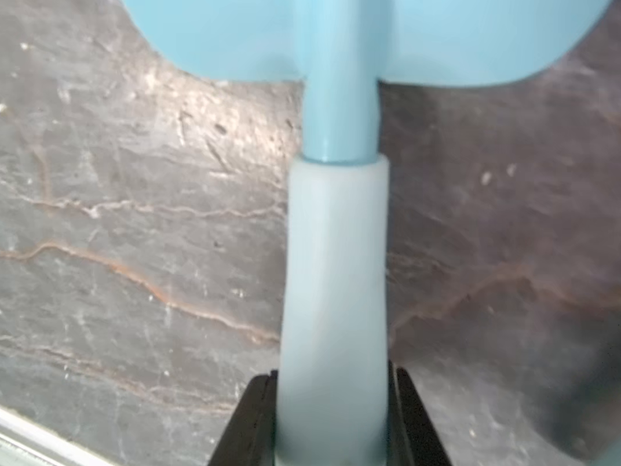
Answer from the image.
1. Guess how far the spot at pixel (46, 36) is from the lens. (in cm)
Roughly 8.2 cm.
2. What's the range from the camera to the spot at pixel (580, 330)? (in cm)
Roughly 9.0 cm.
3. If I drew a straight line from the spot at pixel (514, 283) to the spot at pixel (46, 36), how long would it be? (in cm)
Roughly 11.5 cm.
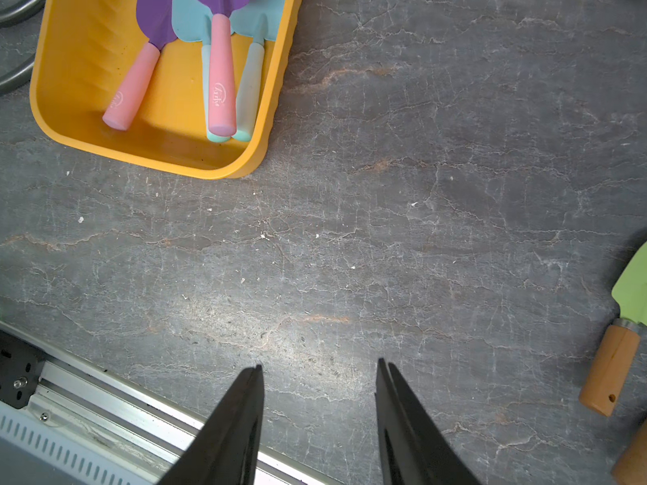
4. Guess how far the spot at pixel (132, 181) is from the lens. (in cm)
Roughly 33.1 cm.
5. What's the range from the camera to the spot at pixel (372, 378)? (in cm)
Roughly 31.1 cm.
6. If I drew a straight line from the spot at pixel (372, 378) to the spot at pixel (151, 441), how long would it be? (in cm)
Roughly 28.1 cm.
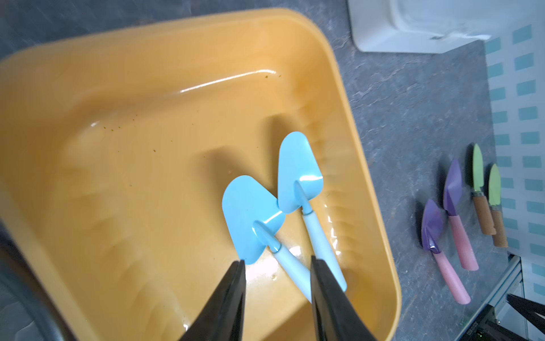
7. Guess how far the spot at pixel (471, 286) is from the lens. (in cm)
Roughly 45.6 cm.
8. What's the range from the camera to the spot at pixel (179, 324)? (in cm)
Roughly 18.8 cm.
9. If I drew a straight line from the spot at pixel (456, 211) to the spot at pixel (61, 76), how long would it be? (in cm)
Roughly 63.5 cm.
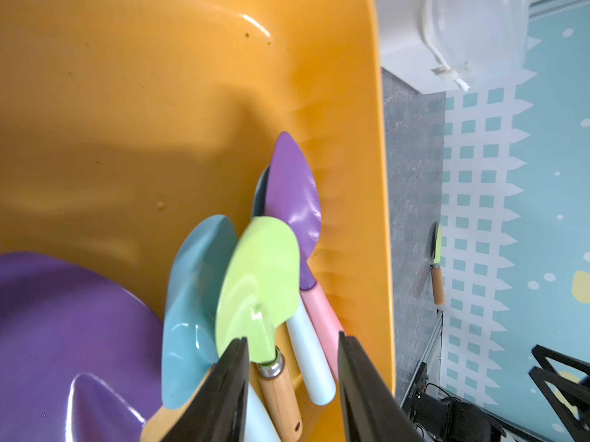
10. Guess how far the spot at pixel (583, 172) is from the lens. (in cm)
Roughly 53.7 cm.
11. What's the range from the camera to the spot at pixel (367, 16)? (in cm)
Roughly 13.9 cm.
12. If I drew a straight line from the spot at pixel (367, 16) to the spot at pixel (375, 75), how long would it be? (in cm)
Roughly 2.9 cm.
